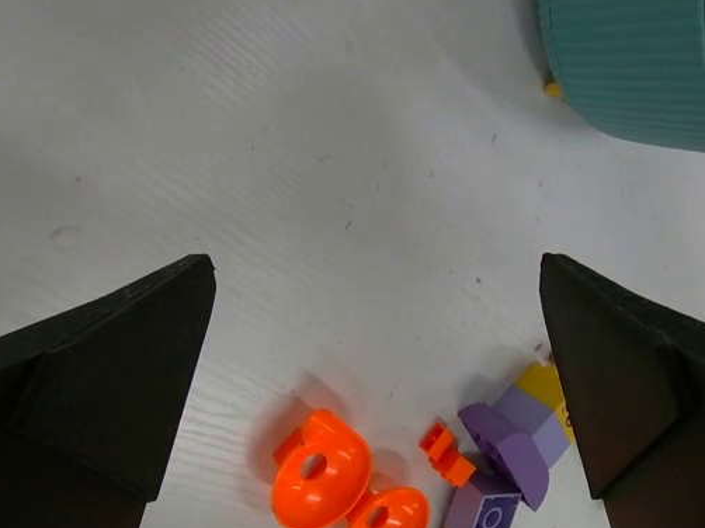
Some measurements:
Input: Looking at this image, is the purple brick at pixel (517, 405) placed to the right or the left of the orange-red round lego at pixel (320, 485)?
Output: Right
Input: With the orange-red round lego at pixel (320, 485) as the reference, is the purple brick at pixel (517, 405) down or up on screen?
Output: Up
